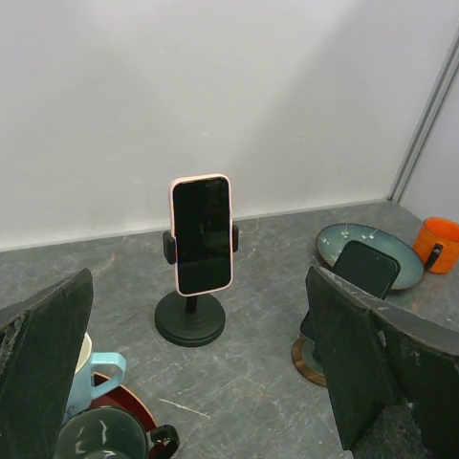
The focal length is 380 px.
the black phone seen at (201, 201) - width: 0.073m
the stand seen at (188, 320) distance from lens: 0.574m
